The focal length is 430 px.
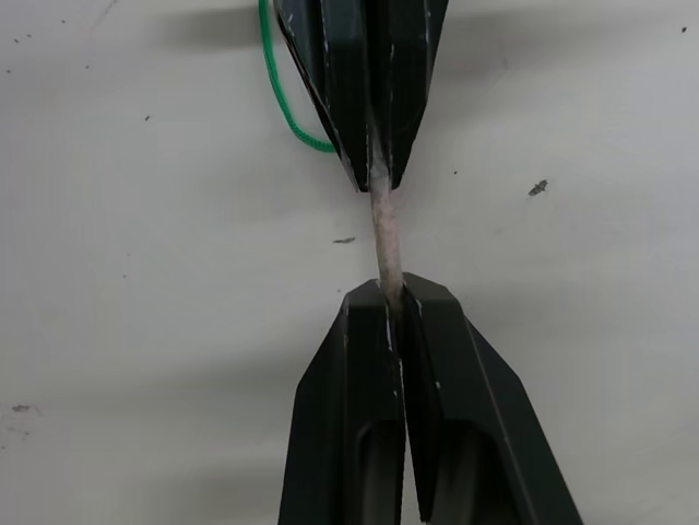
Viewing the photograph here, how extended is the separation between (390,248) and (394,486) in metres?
0.045

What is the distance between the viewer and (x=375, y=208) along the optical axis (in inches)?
3.78

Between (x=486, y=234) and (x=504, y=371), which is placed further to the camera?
(x=486, y=234)

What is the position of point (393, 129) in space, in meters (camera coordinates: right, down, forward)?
(0.009, -0.026, 0.088)

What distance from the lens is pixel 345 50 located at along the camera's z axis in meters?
0.075

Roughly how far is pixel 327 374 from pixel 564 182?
3.96 inches

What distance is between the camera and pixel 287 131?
128mm

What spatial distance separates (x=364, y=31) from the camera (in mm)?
75

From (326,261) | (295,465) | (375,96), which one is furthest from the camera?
(326,261)

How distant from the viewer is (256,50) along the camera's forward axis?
0.132 m

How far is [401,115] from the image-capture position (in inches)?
3.38

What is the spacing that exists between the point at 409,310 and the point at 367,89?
43 millimetres

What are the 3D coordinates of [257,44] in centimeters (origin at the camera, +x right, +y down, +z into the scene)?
(-2.9, -6.7, 13.2)

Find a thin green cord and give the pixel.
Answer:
(282, 98)

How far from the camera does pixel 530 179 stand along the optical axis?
12.8 cm

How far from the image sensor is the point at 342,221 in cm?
12.5

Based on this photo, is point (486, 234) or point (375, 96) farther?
point (486, 234)

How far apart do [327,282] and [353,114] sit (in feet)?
0.176
